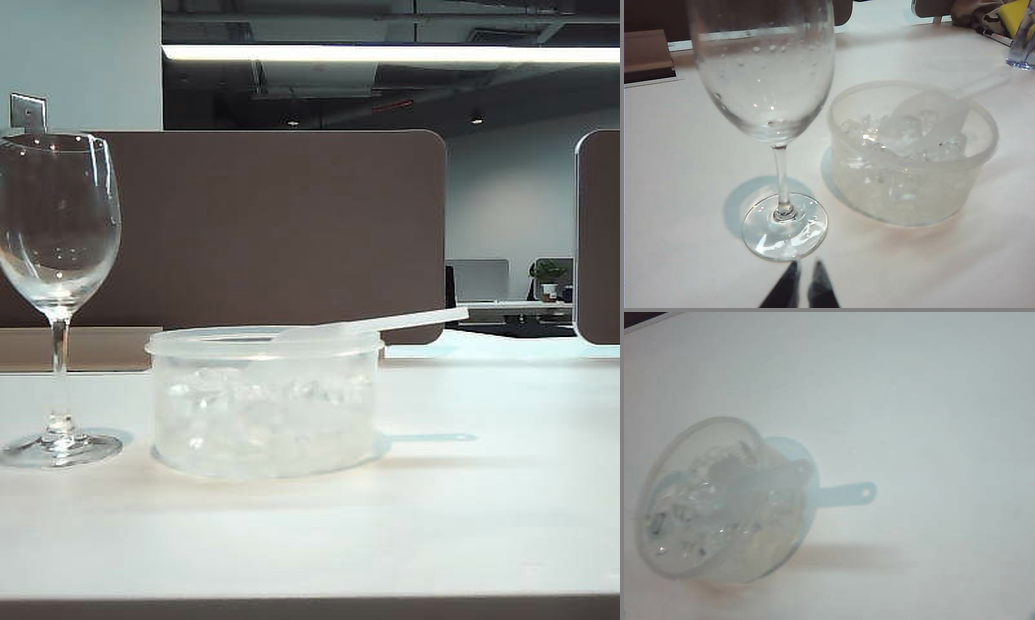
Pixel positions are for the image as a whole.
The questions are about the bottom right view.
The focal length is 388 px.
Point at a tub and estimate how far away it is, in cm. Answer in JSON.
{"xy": [720, 502], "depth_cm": 34.8}
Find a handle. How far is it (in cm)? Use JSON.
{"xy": [847, 495], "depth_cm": 36.7}
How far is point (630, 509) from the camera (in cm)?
52.1
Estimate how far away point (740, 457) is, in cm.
35.5
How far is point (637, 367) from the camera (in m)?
0.651
